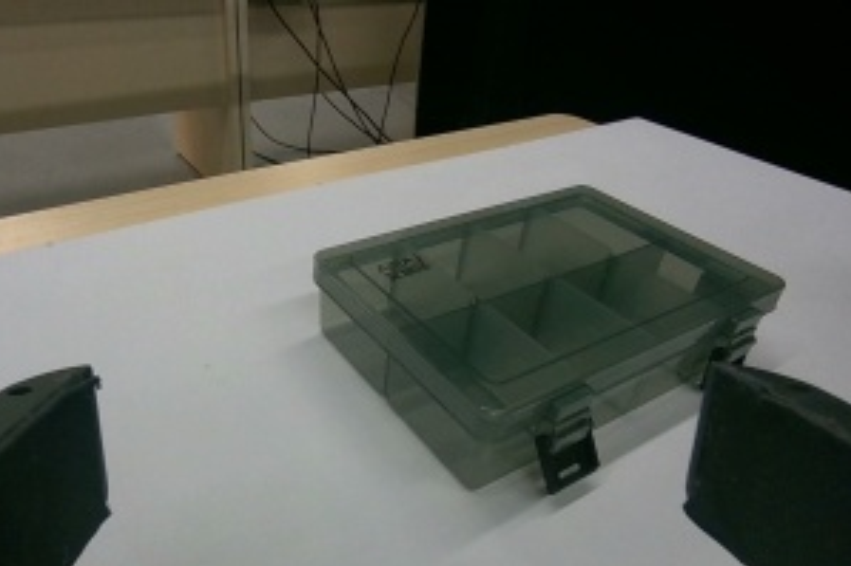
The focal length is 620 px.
Tell me the width of the box seen at (550,322) in the real world. Roughly is fine. -> about 20 centimetres
